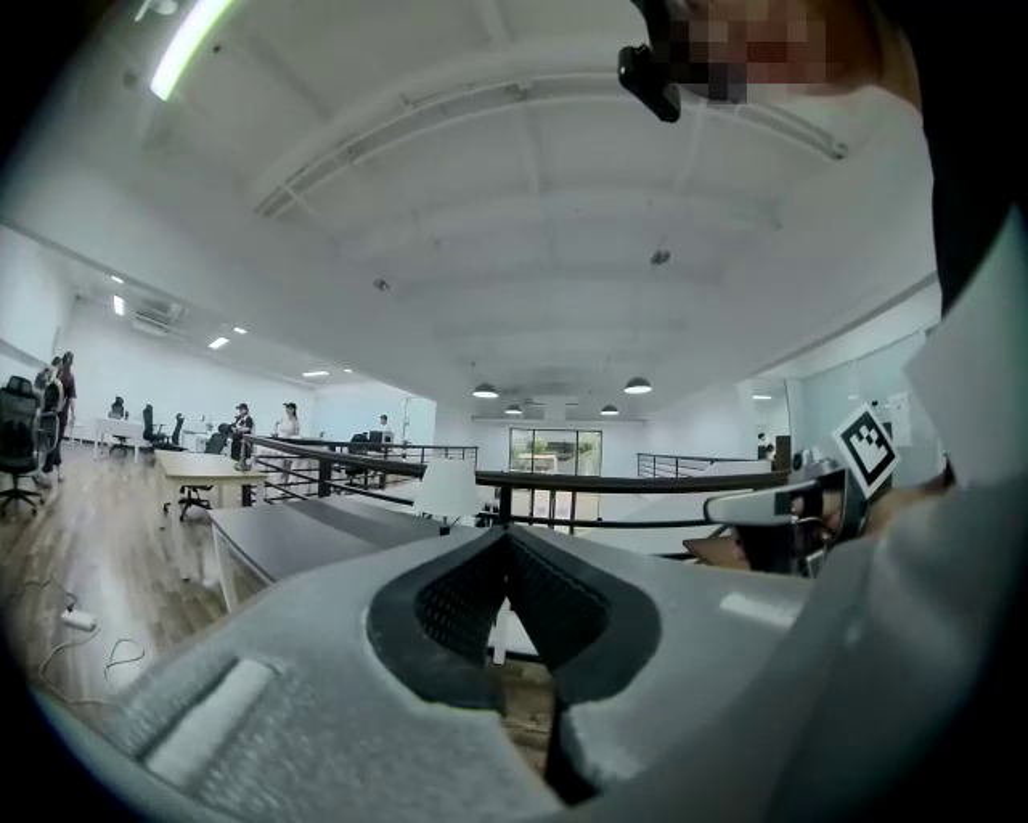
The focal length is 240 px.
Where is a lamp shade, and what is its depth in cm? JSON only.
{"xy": [445, 487], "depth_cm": 69.8}
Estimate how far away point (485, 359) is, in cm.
629.2
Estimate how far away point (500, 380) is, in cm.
742.2
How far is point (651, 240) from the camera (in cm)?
245.0
